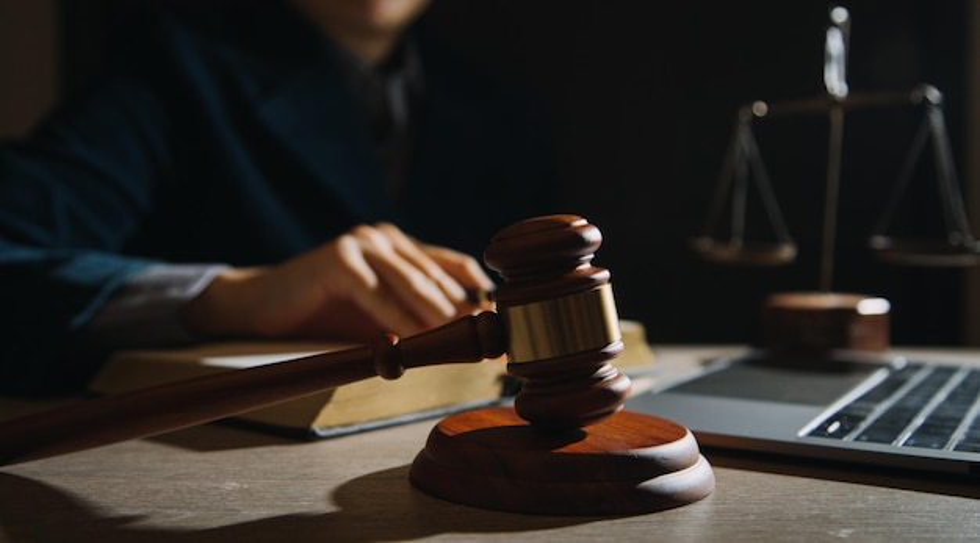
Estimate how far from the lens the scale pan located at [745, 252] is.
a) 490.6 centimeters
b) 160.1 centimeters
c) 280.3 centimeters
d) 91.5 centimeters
d
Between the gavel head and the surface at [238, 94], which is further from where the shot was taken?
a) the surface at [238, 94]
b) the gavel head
a
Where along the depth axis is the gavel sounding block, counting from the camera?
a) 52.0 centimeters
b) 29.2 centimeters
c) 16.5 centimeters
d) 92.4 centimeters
a
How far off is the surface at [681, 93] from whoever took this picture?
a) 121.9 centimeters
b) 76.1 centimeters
a
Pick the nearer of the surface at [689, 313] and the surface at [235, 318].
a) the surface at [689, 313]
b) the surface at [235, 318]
b
